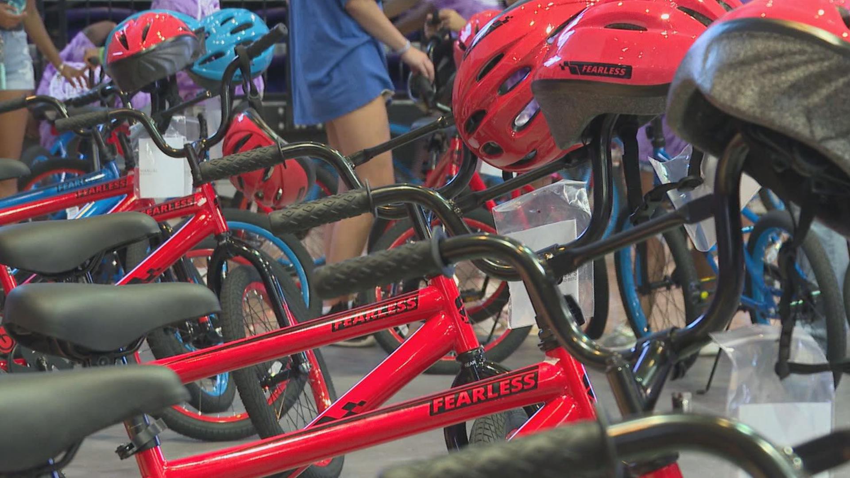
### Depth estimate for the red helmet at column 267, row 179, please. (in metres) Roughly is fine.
Approx. 3.09 m.

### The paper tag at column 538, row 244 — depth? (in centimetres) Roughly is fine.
Approx. 191 cm.

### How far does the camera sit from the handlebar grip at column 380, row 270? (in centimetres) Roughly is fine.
Approx. 153 cm.

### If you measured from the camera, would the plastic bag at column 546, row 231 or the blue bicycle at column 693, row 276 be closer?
The plastic bag.

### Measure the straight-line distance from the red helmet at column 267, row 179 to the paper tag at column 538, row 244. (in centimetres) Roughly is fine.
Approx. 127 cm.

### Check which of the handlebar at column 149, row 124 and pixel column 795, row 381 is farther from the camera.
The handlebar at column 149, row 124.

